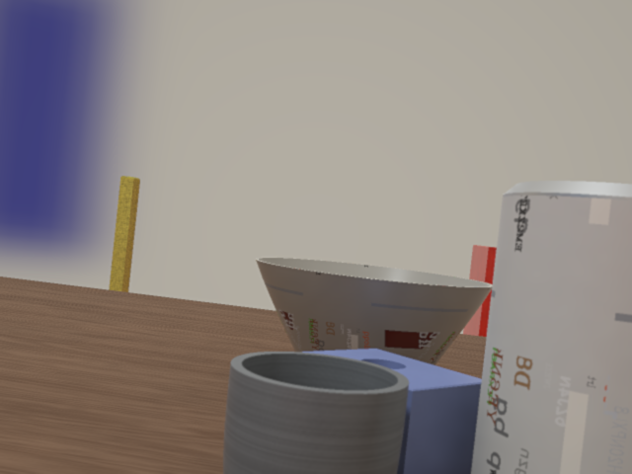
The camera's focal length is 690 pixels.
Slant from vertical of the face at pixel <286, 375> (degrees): 0°
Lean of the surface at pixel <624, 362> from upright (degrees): 0°
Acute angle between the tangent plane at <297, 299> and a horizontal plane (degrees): 61°
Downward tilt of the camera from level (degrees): 1°
